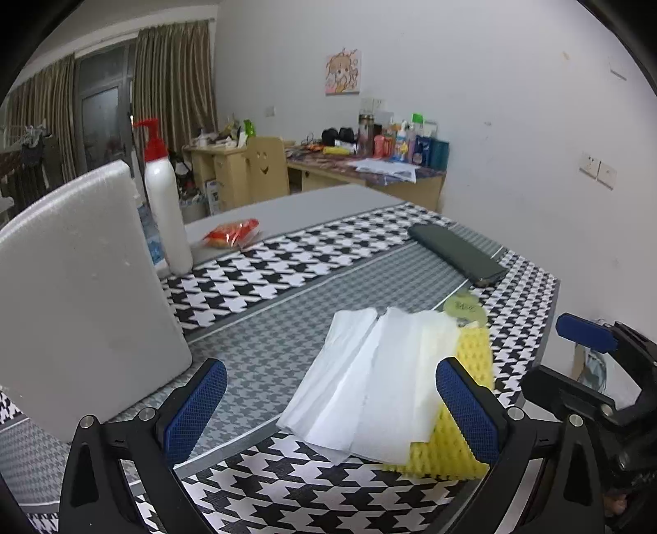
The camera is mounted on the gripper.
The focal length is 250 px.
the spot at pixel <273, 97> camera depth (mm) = 1698
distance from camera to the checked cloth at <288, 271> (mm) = 298
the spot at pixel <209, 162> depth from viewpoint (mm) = 2079
